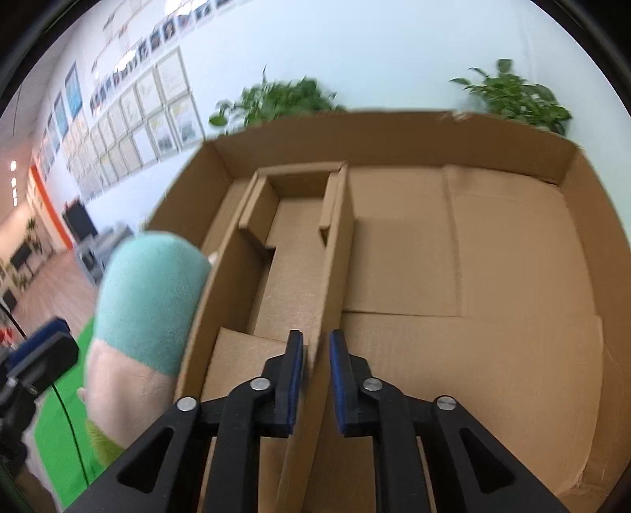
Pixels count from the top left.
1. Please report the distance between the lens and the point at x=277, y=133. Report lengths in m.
0.215 metres
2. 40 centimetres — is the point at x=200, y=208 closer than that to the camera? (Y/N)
Y
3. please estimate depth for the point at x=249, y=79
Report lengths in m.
0.815 metres
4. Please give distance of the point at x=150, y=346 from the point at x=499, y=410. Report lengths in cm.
23.1 centimetres
